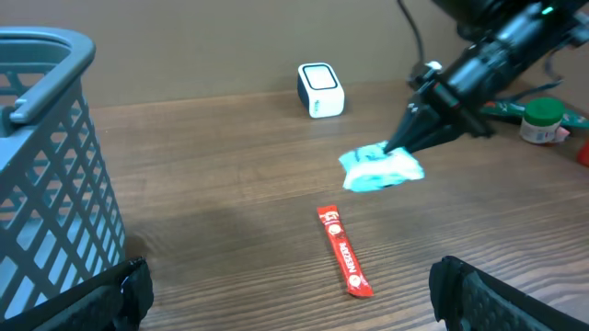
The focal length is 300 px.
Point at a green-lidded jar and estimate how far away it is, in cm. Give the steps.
Pixel: (545, 109)
Opposite edges: (536, 143), (548, 97)
Apparent size = √((548 − 536)² + (143 − 97)²) = 48 px
Physical size ≈ 10.6 cm
Distance from the camera = focal length × physical size / apparent size = 300 × 10.6 / 48 = 66.2 cm
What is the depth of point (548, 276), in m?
0.424
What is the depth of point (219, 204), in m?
0.491
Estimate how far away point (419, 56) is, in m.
0.857
